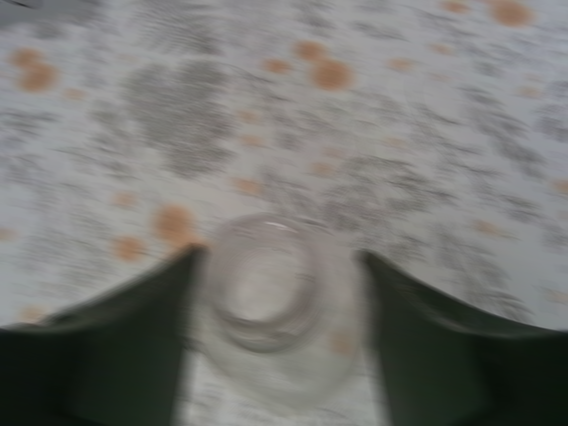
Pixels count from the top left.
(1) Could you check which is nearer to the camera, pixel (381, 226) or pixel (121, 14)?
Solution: pixel (381, 226)
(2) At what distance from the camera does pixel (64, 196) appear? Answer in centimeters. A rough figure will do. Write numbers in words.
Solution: thirty centimetres
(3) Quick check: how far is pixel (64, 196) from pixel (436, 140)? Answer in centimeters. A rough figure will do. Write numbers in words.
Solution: thirty-two centimetres
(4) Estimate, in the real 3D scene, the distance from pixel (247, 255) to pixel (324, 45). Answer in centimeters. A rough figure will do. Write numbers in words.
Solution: thirty centimetres
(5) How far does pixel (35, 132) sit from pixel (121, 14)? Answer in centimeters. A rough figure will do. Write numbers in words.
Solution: eighteen centimetres
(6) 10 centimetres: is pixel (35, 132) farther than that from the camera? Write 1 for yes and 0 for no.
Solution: 1
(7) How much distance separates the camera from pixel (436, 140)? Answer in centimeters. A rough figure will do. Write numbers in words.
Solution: thirty centimetres
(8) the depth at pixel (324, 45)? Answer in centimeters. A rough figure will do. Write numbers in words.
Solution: thirty-six centimetres
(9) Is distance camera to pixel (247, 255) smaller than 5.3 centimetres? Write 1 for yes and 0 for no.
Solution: 0
